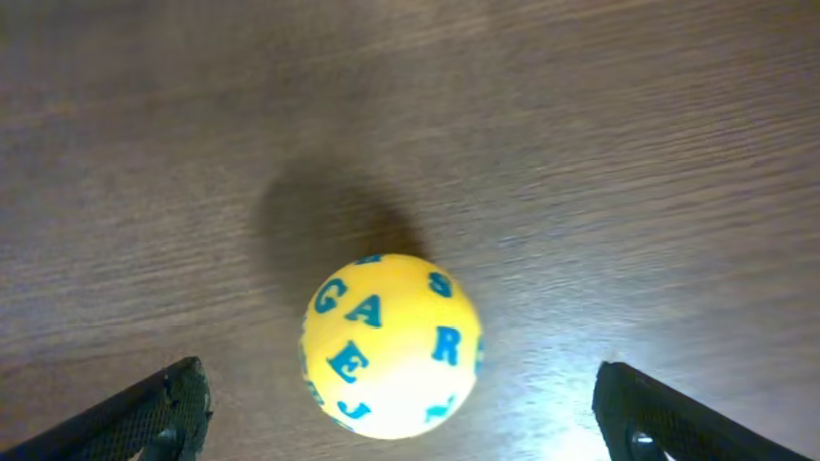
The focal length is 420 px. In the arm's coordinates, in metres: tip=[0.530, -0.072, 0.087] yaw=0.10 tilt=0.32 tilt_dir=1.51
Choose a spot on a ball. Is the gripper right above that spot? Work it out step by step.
Ball: pixel (391, 346)
Going straight down, the gripper lands at: (400, 330)
Gap right in the picture ~ -0.003 m
Gap up in the picture ~ -0.004 m
Picture right, in the arm's axes = (cos(yaw), sin(yaw)) = (cos(0.10), sin(0.10)) = (0.995, 0.100)
Picture up, in the arm's axes = (-sin(yaw), cos(yaw)) = (-0.100, 0.995)
Move = gap right * picture right + gap up * picture up = -0.003 * (0.995, 0.100) + (-0.004) * (-0.100, 0.995) = (-0.003, -0.004) m
New position = tip + move = (0.530, -0.072) + (-0.003, -0.004) = (0.527, -0.076) m
Length of the move = sqrt((-0.003)**2 + (-0.004)**2) = 0.005 m
Lined up (within 0.02 m)? 0.005 < 0.02, so yes
